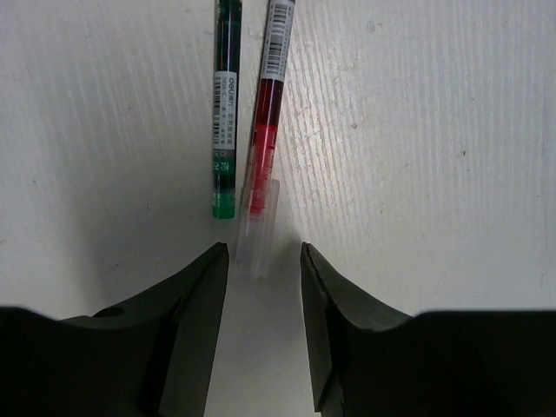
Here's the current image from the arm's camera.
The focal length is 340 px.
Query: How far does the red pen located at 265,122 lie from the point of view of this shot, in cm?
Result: approximately 13.7 cm
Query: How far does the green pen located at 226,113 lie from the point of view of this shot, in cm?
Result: approximately 13.6 cm
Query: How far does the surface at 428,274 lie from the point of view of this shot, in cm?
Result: approximately 16.6 cm
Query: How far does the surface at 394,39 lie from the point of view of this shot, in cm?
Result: approximately 14.3 cm
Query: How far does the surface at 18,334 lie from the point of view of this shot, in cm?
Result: approximately 3.4 cm
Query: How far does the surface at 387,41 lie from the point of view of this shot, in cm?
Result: approximately 14.3 cm
